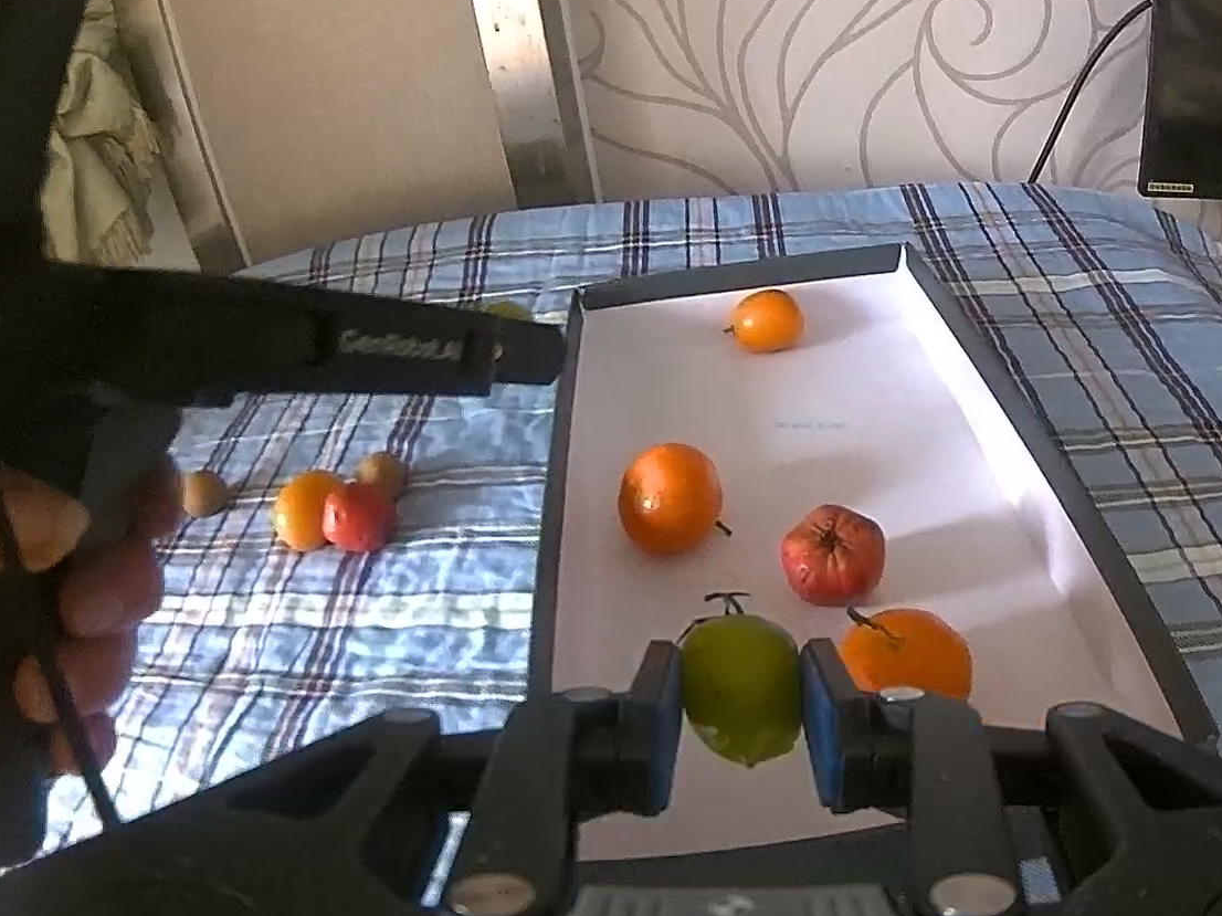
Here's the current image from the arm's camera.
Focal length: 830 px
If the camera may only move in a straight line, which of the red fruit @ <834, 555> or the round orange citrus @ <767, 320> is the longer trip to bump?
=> the round orange citrus
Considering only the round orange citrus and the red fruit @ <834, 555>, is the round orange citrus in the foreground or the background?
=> the background
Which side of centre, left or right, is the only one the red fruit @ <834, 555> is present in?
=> right
